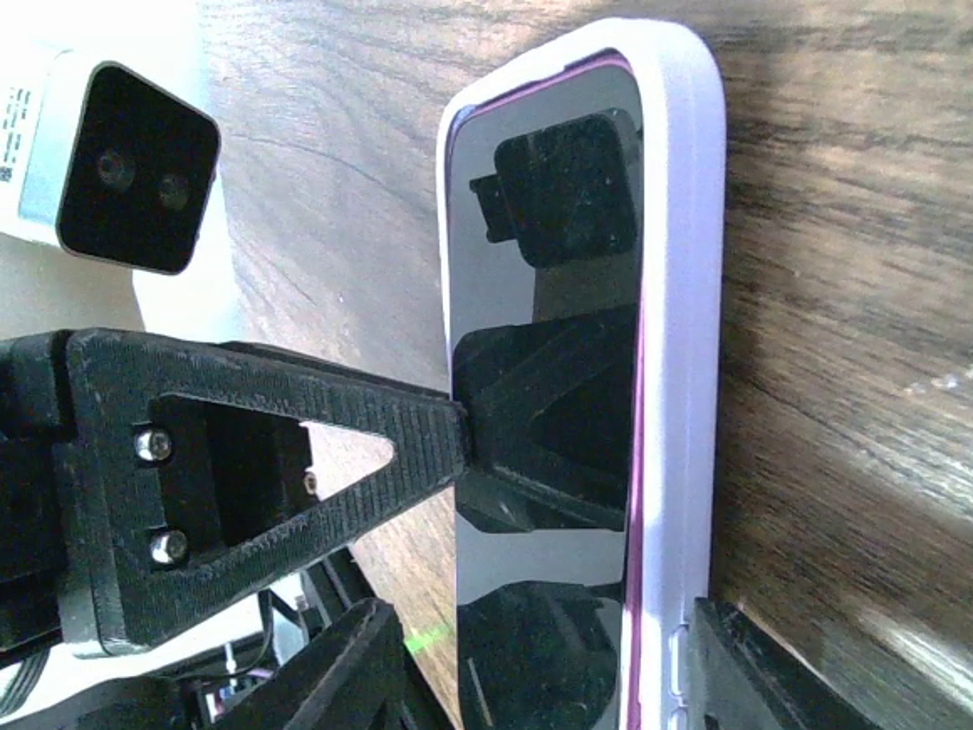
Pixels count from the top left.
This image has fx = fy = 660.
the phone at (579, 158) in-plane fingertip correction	0.005 meters right / 0.063 meters up
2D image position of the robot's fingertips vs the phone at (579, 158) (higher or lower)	lower
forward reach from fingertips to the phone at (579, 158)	0.029 meters
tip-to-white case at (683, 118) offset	0.017 meters right / 0.069 meters up / 0.016 meters forward
